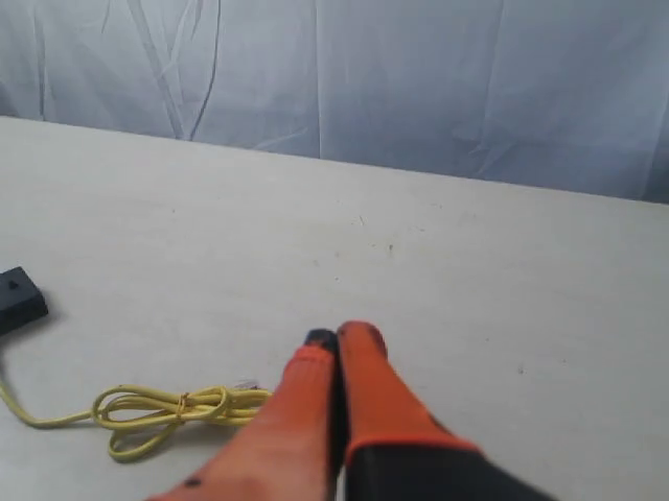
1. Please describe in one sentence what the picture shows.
The picture shows orange and black gripper fingers in front of a pale surface, on which a bundled yellow cable and a black object at the left edge are lying, with a light sheet hanging in the background.
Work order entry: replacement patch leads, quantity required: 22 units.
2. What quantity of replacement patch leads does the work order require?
The work order requires 22 units.
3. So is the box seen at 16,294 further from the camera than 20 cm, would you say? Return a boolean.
True
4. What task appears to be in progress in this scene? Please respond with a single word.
Grasping
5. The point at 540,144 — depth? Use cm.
72.7 cm.
